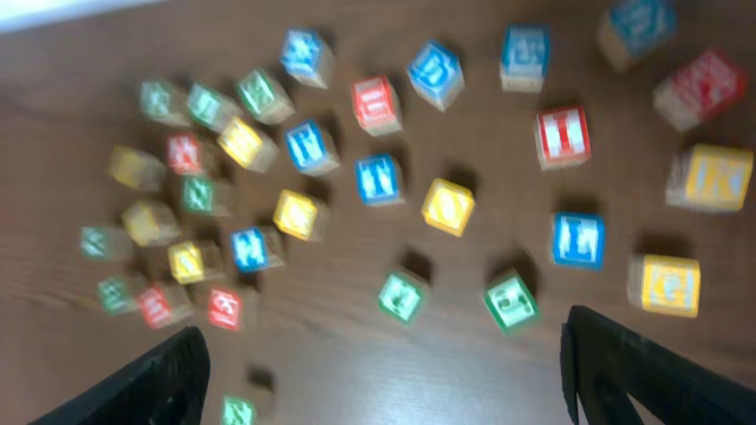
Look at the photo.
gripper needs to line up with the yellow block near column 450, row 202. which way should it move sideways, left or right? right
Is the wooden cube near column 373, row 95 within 0.1m of the gripper's fingertips in a straight line? no
Is it true that advancing the gripper 0.32m would make its fingertips undershoot the yellow block near column 450, row 202? no
